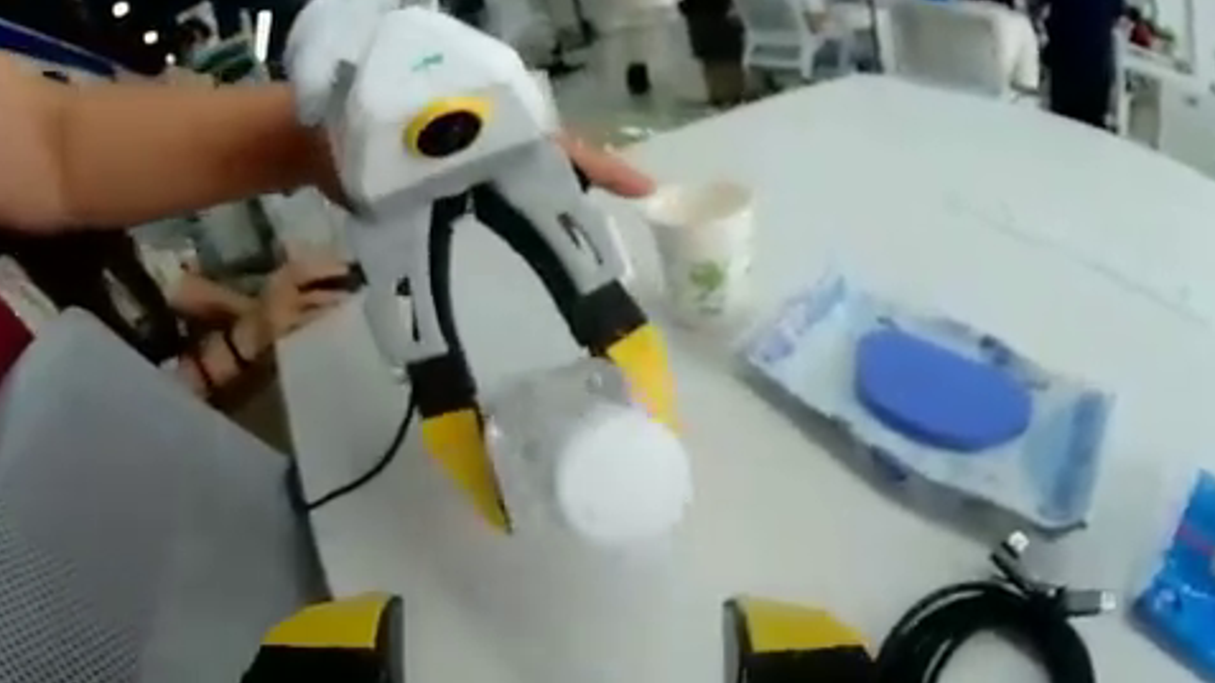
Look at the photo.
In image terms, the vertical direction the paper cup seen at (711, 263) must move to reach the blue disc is down.
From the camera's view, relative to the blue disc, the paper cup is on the left.
